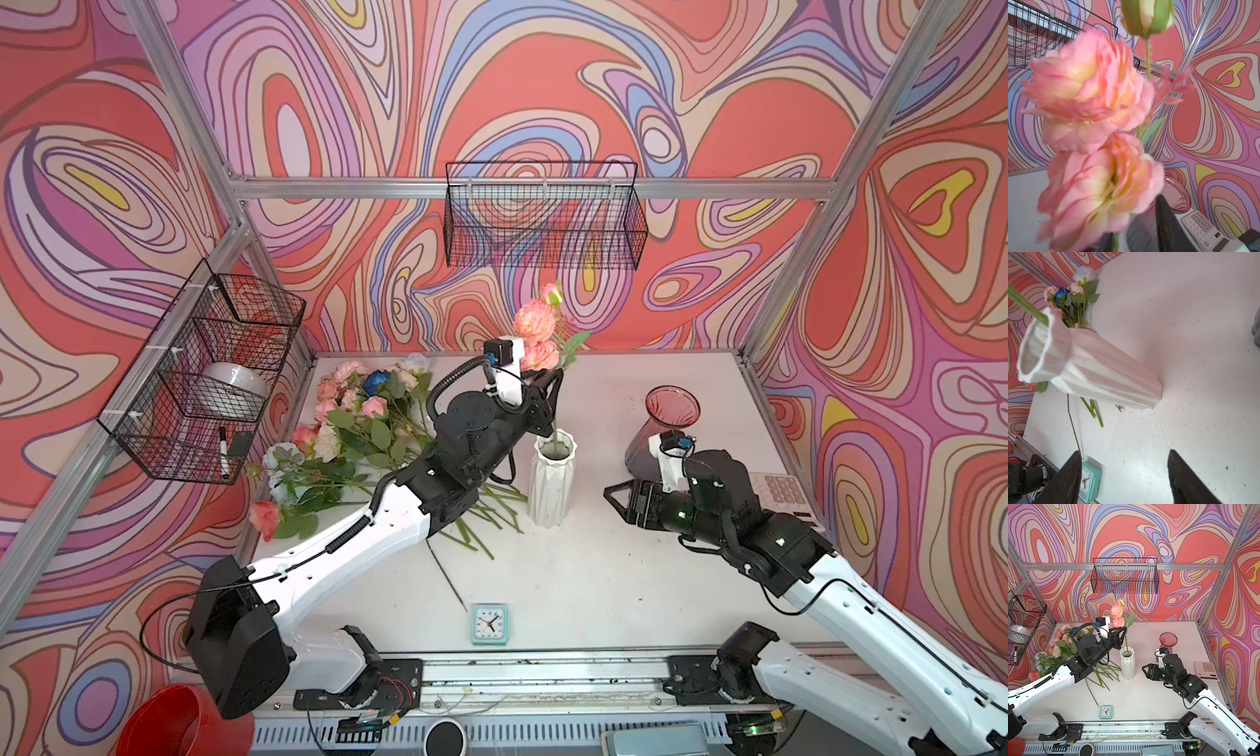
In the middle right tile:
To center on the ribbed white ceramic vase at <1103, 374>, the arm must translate left.
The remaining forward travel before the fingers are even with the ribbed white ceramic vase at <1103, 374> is 84mm.
